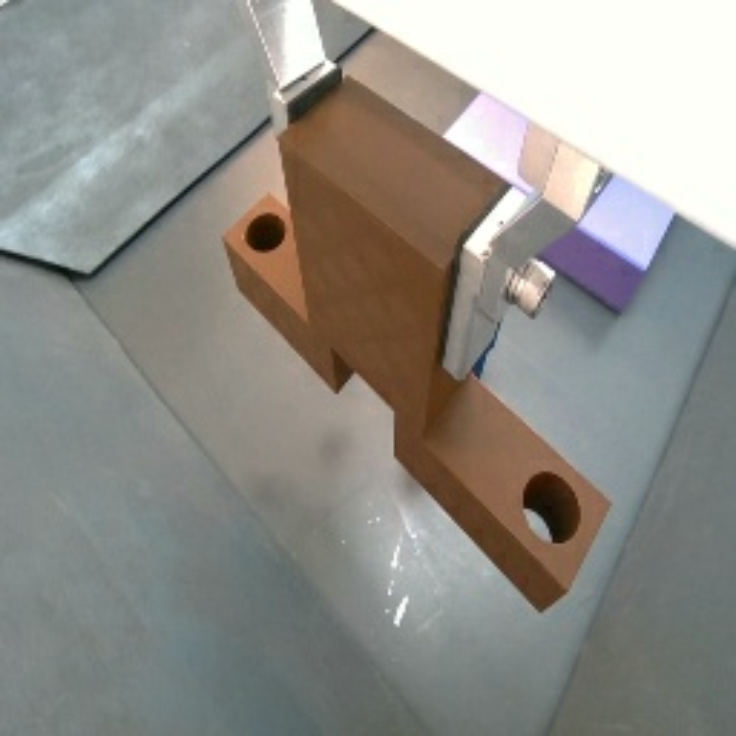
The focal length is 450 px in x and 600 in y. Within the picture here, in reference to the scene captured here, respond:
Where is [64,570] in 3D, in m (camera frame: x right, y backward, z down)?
(-0.147, -0.220, 0.076)

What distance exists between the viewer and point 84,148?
492mm

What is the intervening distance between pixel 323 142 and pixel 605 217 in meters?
0.409

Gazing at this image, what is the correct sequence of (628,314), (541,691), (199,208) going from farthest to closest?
(199,208), (628,314), (541,691)

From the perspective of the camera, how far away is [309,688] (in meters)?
0.274

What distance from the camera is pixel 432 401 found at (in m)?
0.145

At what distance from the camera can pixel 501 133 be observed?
0.497 m

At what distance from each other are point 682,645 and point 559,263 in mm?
287

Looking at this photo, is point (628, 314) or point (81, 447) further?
point (628, 314)

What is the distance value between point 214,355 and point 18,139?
0.878 ft

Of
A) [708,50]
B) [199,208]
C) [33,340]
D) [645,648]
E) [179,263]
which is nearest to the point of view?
[708,50]

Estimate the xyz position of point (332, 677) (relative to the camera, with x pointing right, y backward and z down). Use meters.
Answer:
(-0.018, -0.297, 0.155)

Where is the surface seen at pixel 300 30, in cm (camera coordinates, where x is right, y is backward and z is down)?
(-1.7, -12.6, -7.2)

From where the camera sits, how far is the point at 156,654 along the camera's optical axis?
0.218m

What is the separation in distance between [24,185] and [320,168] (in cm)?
49.6

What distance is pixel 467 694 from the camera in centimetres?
32.6

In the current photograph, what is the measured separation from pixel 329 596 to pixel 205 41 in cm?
51.1

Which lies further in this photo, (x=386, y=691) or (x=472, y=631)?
(x=472, y=631)

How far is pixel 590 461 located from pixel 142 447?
1.246 feet

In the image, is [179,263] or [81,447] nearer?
[81,447]

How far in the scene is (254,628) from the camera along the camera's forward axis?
0.281 meters

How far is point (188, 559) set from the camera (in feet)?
0.948

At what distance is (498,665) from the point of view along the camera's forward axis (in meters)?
0.333
